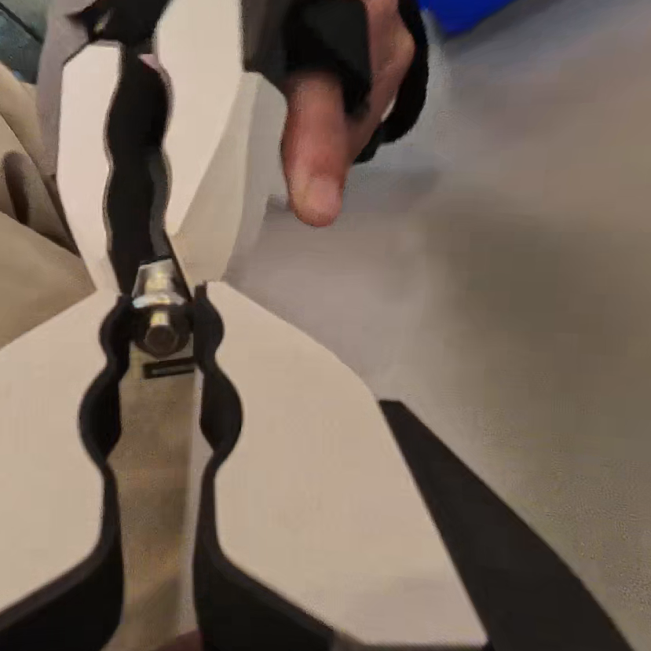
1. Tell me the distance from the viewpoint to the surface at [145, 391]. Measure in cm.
34.8cm
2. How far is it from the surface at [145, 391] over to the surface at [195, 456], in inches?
2.8in
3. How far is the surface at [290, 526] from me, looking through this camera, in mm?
76mm
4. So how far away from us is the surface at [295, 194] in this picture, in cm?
16.4cm
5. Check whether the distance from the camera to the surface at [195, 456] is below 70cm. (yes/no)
Yes
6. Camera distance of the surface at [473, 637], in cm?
6.9cm
